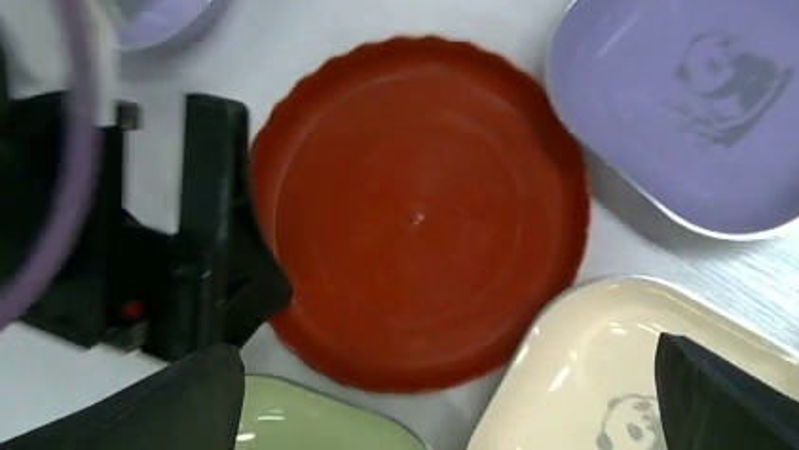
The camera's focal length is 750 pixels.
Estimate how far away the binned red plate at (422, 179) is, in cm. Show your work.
Real span ~ 17.2 cm
Edge pixels: (400, 38), (448, 386)
Span in the image = sqrt((448 - 400)**2 + (386 - 38)**2) = 351 px
Distance = focal length * real span / span in the image = 750 * 17.2 / 351 = 36.8 cm
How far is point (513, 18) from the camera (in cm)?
37.9
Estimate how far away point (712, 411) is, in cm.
11.5
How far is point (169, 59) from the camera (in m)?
0.403
